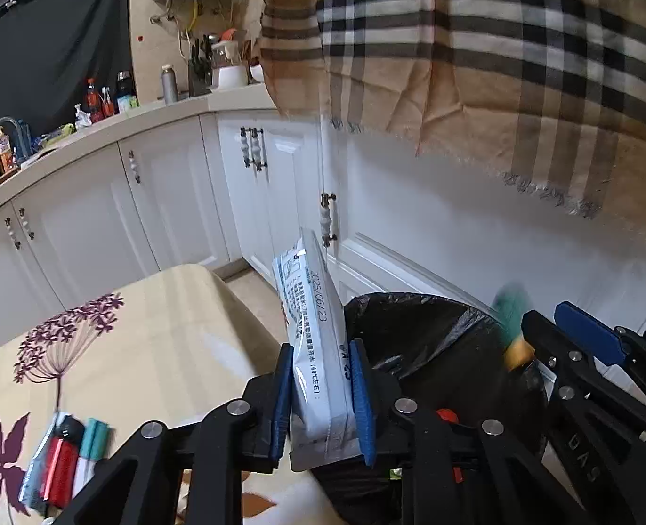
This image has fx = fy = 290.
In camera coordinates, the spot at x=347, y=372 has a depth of 10.1cm.
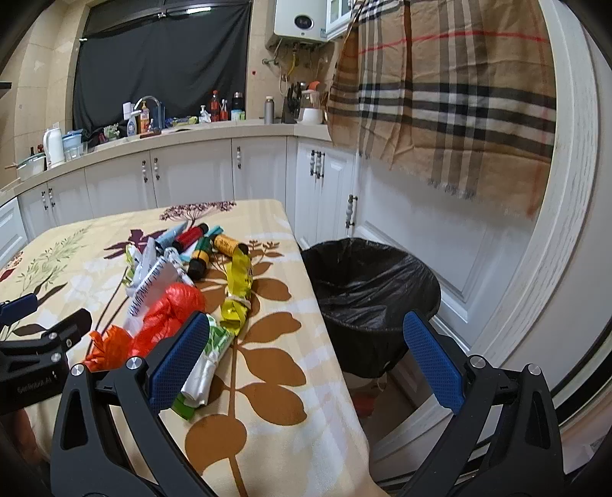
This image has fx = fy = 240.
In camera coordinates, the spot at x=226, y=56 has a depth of 124.3cm.
